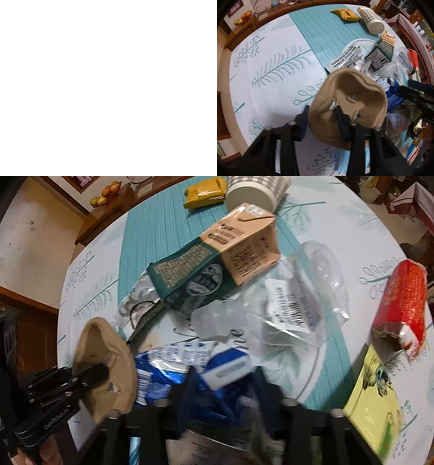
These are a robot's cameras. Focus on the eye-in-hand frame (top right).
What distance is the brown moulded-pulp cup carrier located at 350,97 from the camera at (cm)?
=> 12.9
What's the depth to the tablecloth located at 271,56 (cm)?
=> 14.1
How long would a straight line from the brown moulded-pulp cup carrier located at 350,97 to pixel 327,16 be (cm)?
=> 23.0
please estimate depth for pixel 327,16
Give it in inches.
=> 7.2
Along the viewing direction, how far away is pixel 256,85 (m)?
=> 0.126
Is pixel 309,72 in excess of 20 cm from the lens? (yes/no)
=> No.
